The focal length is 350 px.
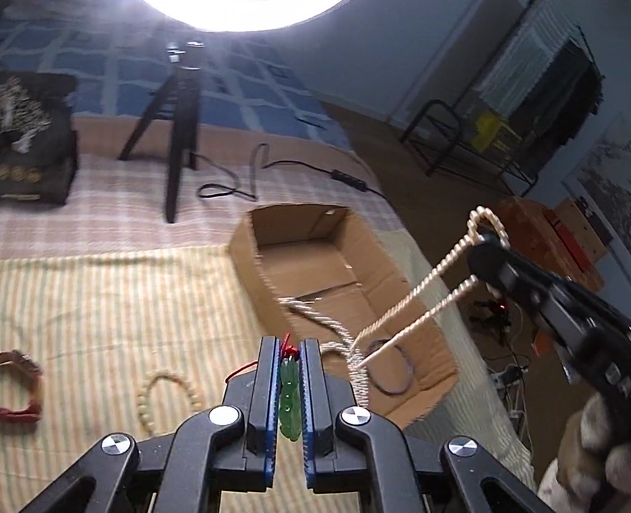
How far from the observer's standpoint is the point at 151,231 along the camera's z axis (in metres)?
0.35

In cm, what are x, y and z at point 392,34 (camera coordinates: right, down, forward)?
(46.3, -125.2, 164.4)

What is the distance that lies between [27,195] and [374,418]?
392 millimetres

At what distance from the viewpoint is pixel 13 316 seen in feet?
0.70

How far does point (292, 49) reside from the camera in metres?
1.55

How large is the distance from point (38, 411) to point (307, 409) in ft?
0.80

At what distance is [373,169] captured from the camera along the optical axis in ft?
5.22

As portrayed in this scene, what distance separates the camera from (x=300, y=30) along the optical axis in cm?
146.7

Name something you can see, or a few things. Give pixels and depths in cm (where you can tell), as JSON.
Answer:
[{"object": "rack", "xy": [507, 134], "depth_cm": 198.7}, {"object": "green pendant", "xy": [289, 400], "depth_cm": 10.8}, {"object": "open cardboard box", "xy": [421, 353], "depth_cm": 39.7}, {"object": "black tripod", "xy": [176, 129], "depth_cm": 33.7}, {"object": "cream bead bracelet", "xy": [168, 400]}, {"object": "red-strapped watch", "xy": [10, 389], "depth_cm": 18.0}]

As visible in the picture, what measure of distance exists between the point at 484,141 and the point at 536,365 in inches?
55.84

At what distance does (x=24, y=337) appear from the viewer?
21.1cm

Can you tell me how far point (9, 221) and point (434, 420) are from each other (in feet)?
1.76

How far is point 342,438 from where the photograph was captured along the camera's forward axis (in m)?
0.07

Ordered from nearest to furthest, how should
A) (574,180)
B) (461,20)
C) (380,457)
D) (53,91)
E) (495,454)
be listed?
(380,457) → (53,91) → (495,454) → (461,20) → (574,180)

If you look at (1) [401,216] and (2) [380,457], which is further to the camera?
(1) [401,216]

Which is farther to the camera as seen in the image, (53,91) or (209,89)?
(209,89)

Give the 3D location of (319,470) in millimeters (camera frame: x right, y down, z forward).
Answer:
(2, 46, 64)

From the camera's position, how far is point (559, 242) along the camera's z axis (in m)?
1.56
